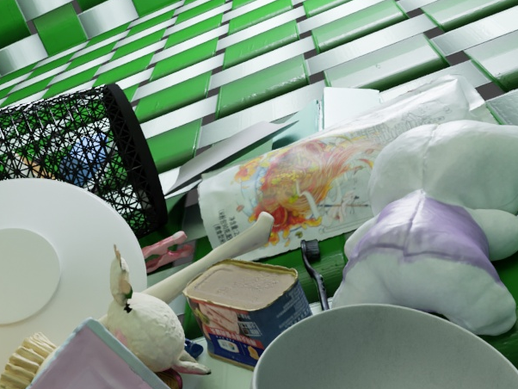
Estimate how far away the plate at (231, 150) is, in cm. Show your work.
Endpoints: (165, 194), (287, 121)
True size ≈ 15.6 cm
Size in the image = √((287 − 165)² + (194 − 121)²) = 142 px
Focal length ≈ 790 px
Depth = focal length × true size / size in the image = 790 × 15.6 / 142 = 86.8 cm
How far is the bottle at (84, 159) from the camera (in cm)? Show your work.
Endpoints: (63, 179), (107, 140)
True size ≈ 8.9 cm
Size in the image = √((107 − 63)² + (179 − 140)²) = 59 px
Depth = focal length × true size / size in the image = 790 × 8.9 / 59 = 119.2 cm
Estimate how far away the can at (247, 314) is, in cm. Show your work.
Endpoints: (201, 330), (302, 287)
True size ≈ 8.0 cm
Size in the image = √((302 − 201)² + (330 − 287)²) = 110 px
Depth = focal length × true size / size in the image = 790 × 8.0 / 110 = 57.5 cm
